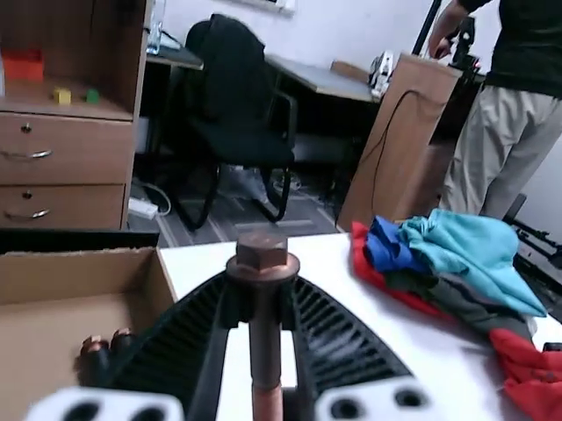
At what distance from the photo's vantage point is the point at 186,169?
229.2 cm

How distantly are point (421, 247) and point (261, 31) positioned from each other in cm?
222.1

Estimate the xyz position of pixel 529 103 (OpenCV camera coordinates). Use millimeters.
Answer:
(901, -389, 1448)

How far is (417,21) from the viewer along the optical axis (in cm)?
284.1

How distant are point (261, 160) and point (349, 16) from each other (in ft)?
4.589

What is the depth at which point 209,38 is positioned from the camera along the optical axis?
1.870 metres

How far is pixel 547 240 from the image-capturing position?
2.138m

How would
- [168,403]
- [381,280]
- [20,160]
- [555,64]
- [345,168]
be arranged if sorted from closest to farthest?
[168,403], [381,280], [20,160], [555,64], [345,168]

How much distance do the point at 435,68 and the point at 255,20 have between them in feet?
3.697

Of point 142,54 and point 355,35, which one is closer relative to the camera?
point 142,54

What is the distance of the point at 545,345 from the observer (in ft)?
1.478

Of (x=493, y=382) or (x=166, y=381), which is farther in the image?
(x=493, y=382)

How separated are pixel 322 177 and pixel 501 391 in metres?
2.537

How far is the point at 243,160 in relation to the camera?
1.750 metres

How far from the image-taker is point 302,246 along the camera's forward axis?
561 millimetres

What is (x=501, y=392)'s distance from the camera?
40.5 cm

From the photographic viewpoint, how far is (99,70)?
1.412m

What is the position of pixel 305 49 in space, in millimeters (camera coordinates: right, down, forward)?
(150, -1037, 2559)

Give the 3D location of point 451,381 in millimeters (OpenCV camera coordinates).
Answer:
(172, 173, 402)

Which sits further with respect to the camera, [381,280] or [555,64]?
[555,64]

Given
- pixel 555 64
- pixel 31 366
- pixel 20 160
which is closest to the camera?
pixel 31 366

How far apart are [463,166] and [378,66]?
91.3 centimetres

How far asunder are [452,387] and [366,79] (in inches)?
94.56
